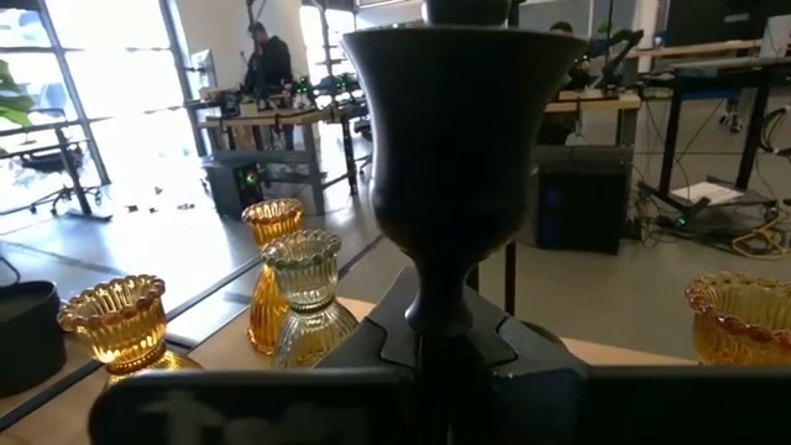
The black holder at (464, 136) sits 5.1 cm from the gripper's fingertips.
